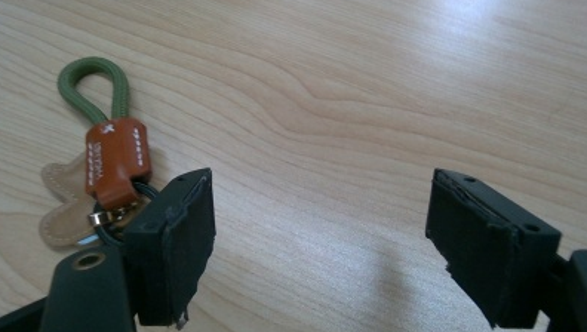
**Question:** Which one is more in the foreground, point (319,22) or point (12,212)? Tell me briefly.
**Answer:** Going with point (12,212).

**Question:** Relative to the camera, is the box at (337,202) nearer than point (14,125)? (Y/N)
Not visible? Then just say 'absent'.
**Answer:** absent

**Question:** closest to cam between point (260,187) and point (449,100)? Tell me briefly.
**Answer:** The nearer one is point (260,187).

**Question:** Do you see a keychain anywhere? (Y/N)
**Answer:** Y.

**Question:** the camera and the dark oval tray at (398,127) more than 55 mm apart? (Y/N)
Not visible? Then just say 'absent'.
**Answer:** absent

